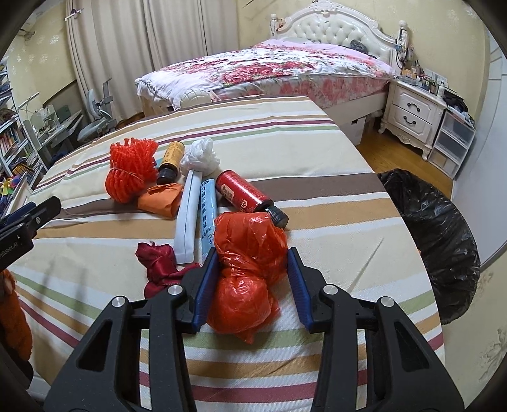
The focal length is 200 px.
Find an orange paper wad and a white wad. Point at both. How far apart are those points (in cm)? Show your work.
Orange paper wad: at (161, 199), depth: about 17.2 cm
White wad: at (199, 157), depth: about 17.9 cm
Difference across the image: about 5.4 cm
Depth difference = 17.9 - 17.2 = 0.7 cm
Distance = sqrt(difference across the image^2 + depth difference^2) = sqrt(5.4^2 + 0.7^2) = 5.4 cm
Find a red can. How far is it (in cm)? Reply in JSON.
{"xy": [244, 193], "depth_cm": 15.5}
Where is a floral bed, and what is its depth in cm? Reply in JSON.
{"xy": [268, 66], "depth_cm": 64.2}
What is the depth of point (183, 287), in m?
0.076
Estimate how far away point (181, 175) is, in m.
0.211
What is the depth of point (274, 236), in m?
0.110
